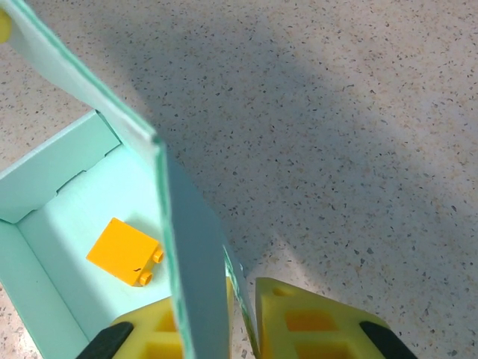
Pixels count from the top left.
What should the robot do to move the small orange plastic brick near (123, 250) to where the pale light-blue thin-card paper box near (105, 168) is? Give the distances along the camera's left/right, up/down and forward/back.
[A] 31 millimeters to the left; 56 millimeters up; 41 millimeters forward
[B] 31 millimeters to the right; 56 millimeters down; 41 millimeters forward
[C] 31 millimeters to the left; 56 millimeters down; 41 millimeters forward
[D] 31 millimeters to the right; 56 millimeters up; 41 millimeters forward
[A] 31 millimeters to the left; 56 millimeters up; 41 millimeters forward
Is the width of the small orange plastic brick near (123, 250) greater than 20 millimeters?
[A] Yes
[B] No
[A] Yes
